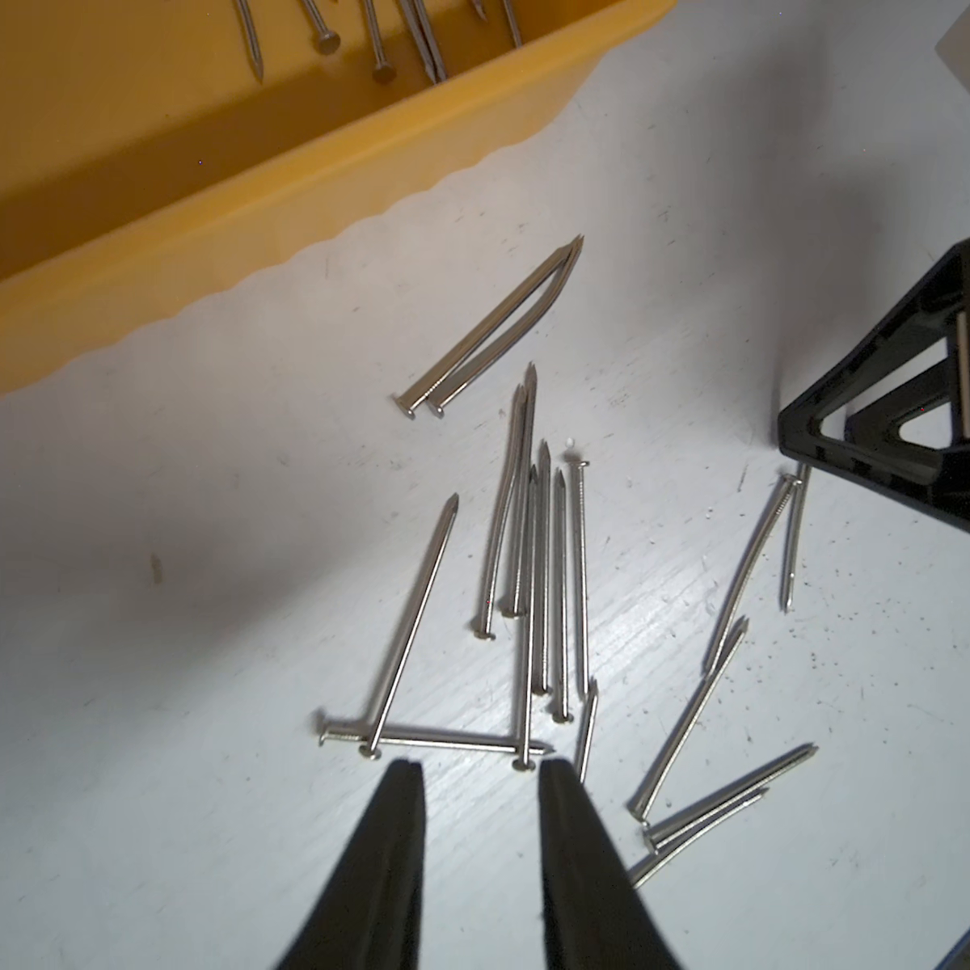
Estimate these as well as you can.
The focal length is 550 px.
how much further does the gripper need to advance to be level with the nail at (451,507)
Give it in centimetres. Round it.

About 8 cm.

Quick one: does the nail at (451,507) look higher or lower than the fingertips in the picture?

Higher.

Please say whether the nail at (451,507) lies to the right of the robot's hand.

Nope.

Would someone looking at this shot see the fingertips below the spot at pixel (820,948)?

Nope.

